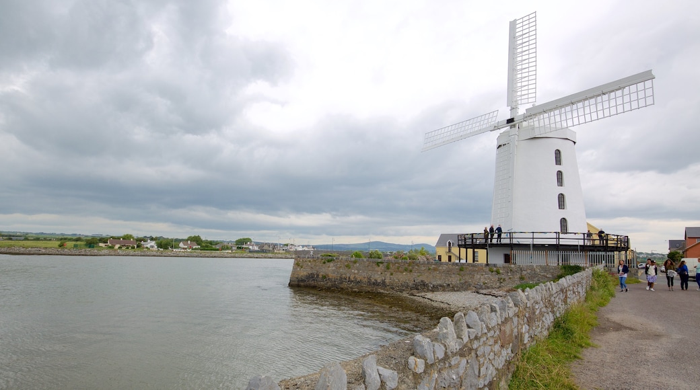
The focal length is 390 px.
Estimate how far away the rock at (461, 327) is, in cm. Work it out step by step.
Endpoints: (457, 312), (464, 342)
Physical span ≈ 37.6 cm
Span in pixels = √((464 - 457)² + (342 - 312)²) = 31 px
Depth = focal length × physical span / span in pixels = 390 × 37.6 / 31 = 473.0 cm
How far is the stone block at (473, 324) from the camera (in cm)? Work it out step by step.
Endpoints: (467, 311), (480, 335)
Physical span ≈ 34.8 cm
Span in pixels = √((480 - 467)² + (335 - 311)²) = 27 px
Depth = focal length × physical span / span in pixels = 390 × 34.8 / 27 = 502.7 cm
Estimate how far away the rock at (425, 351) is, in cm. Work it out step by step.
Endpoints: (423, 336), (426, 362)
Physical span ≈ 27.5 cm
Span in pixels = √((426 - 423)² + (362 - 336)²) = 26 px
Depth = focal length × physical span / span in pixels = 390 × 27.5 / 26 = 412.5 cm
